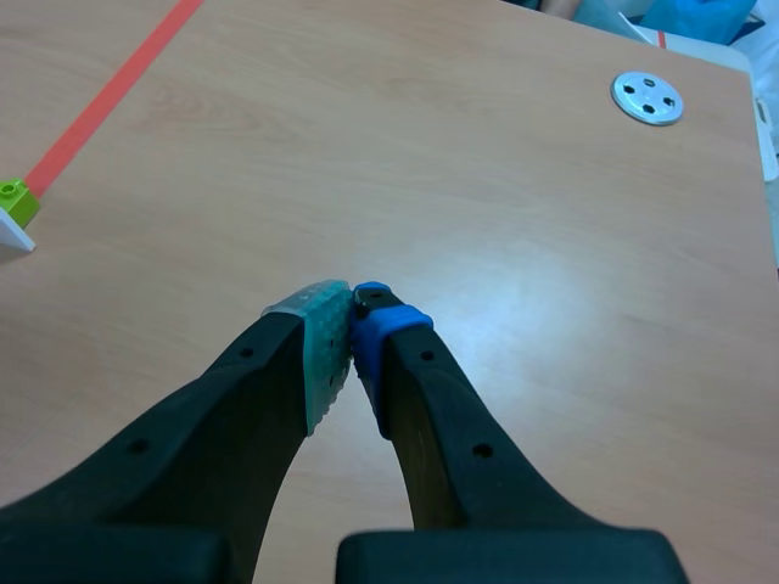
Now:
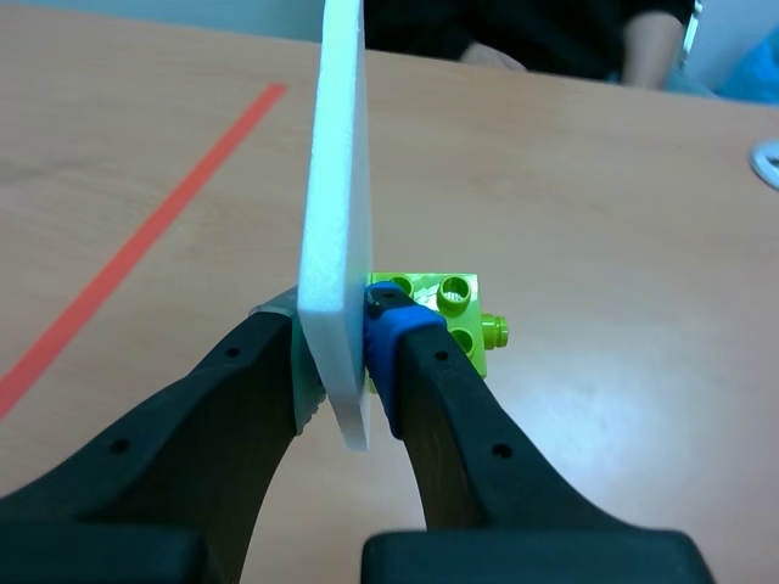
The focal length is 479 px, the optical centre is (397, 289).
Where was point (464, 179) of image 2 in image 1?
[382, 82]
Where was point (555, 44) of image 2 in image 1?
out of view
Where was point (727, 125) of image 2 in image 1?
[601, 56]
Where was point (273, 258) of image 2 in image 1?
[217, 137]
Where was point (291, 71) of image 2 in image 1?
out of view
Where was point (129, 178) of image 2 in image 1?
[74, 51]
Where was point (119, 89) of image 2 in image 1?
out of view
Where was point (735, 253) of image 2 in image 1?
[582, 161]
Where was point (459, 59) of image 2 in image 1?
out of view
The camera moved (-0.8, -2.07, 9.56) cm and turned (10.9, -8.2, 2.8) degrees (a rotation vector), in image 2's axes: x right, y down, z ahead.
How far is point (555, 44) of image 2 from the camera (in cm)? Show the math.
Same point in image 1: out of view, so can't triangulate
Depth ≈ 68.3 cm
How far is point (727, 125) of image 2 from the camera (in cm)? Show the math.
Same point in image 1: (601, 56)
Lens distortion: small
Corrected for the turn = (601, 56) rotated by (-10.9, 8.2, -2.8) degrees = (659, 137)
Disparity in x = 659 − 727 = -68 px
Pixels from centre = 659 − 397 = 262 px
Depth = (focal length × move right − pixels from centre × move ahead) ÷ disparity = (479 × (-0.8) − 262 × 9.56) ÷ (-68) = (-383.2 − 2504.72) ÷ (-68) = -2887.92 ÷ (-68) = 42.5 cm
